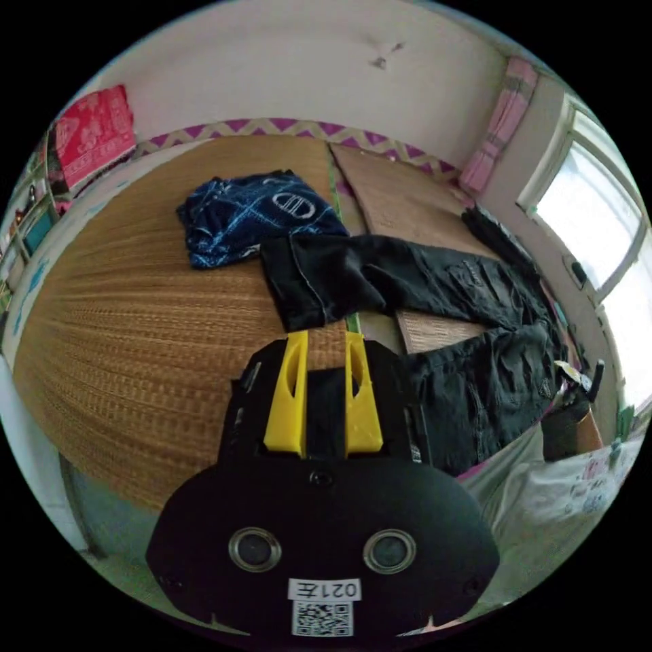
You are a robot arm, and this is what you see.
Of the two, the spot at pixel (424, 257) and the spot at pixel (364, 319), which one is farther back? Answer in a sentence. Between the spot at pixel (424, 257) and the spot at pixel (364, 319), the more distant from the lens is the spot at pixel (424, 257).
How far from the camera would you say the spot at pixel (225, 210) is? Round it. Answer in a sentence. The camera sees the spot at pixel (225, 210) at a depth of 27 centimeters.
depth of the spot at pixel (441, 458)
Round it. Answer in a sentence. The distance from the camera to the spot at pixel (441, 458) is 20 centimeters.
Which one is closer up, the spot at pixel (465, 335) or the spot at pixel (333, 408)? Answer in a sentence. Checking the spot at pixel (465, 335) against the spot at pixel (333, 408), the one with less depth is the spot at pixel (333, 408).
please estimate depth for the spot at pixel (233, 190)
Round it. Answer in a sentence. In camera coordinates, the spot at pixel (233, 190) has a depth of 34 centimeters.
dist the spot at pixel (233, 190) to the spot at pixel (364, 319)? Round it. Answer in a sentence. The straight-line distance between the spot at pixel (233, 190) and the spot at pixel (364, 319) is 41 centimeters.
